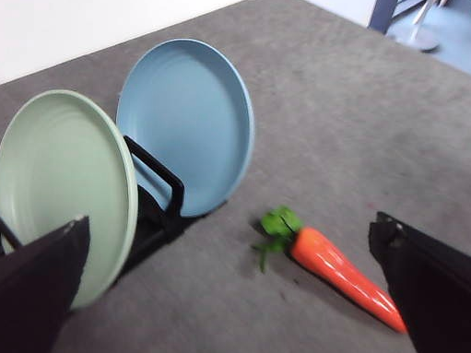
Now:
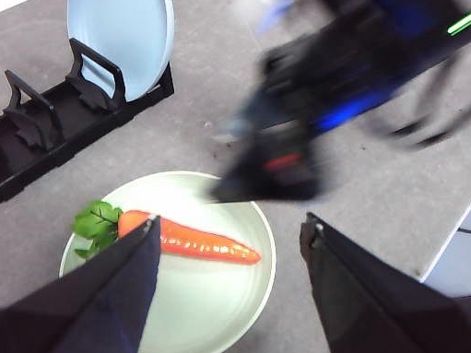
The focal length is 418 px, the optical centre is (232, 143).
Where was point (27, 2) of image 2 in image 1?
[53, 68]
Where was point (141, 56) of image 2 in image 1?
[203, 167]
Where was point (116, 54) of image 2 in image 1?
[171, 159]
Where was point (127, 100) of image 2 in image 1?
[182, 214]
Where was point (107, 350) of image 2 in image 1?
on the gripper
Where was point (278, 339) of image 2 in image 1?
out of view
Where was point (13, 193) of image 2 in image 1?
hidden
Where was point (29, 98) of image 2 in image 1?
hidden
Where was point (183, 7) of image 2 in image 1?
hidden
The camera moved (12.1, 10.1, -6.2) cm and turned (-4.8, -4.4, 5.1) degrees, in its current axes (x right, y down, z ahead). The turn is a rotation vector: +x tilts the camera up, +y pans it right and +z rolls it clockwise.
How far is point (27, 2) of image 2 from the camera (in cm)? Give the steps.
Match in image 1: (53, 68)
Lens distortion: small
Corrected for the turn = (53, 68) rotated by (4.8, 4.4, -5.1) degrees = (80, 49)
Shift in x = 80 - 27 = 53 px
Pixels from centre = 80 - 232 = -152 px
Depth = (focal length * move right - pixels from centre * move ahead) / shift = (418 * 12.1 - (-152) * (-6.2)) / 53 = (5057.8 - 942.4) / 53 = 4115.4 / 53 = 77.6 cm
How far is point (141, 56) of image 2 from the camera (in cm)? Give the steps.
Match in image 1: (203, 167)
Lens distortion: small
Corrected for the turn = (203, 167) rotated by (4.8, 4.4, -5.1) degrees = (236, 133)
Shift in x = 236 - 141 = 95 px
Pixels from centre = 236 - 232 = 4 px
Depth = (focal length * move right - pixels from centre * move ahead) / shift = (418 * 12.1 - 4 * (-6.2)) / 95 = (5057.8 - (-24.8)) / 95 = 5082.6 / 95 = 53.5 cm
